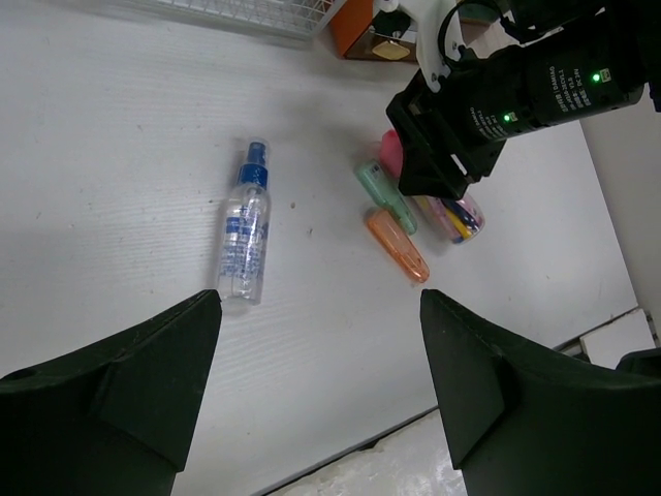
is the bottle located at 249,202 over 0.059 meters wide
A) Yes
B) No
B
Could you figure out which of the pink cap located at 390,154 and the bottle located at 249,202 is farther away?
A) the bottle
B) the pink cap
B
